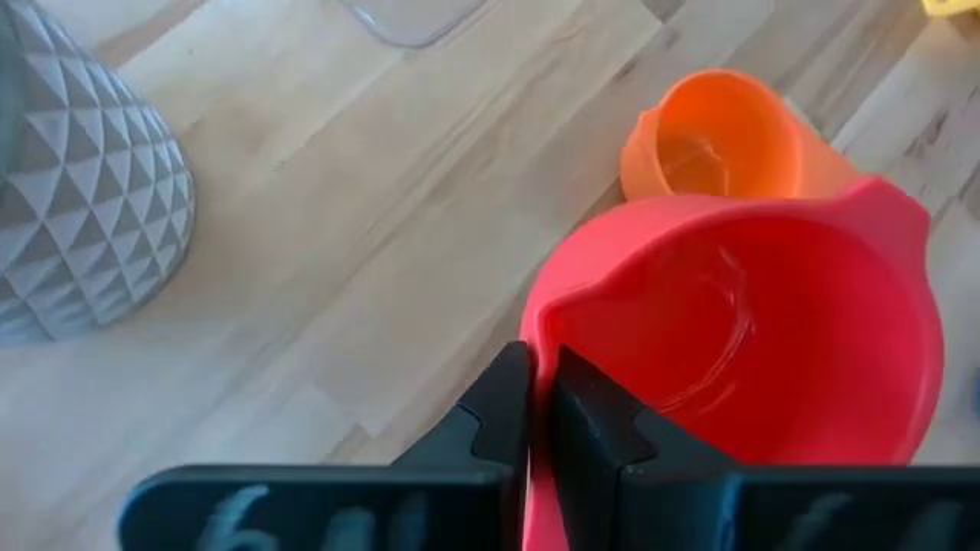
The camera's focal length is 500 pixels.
In this wrist-cam shot, is the orange cup at [720, 143] on the left or the right side of the fingers? Answer: right
Starting from the current fingertip position, how should the arm move in the gripper frame to reach the red cup at [746, 306]? Answer in mm. Just the number. Positive means right and up and forward. Answer: [59, 2, 29]
Tell me the up/down offset of the orange cup at [720, 143] relative to the end effector's line of sight in the wrist image. Answer in mm. Just the number. Use signs: + is up. Answer: 32
how much further forward from fingertips to the orange cup at [720, 143]
Answer in mm. Just the number. Answer: 202
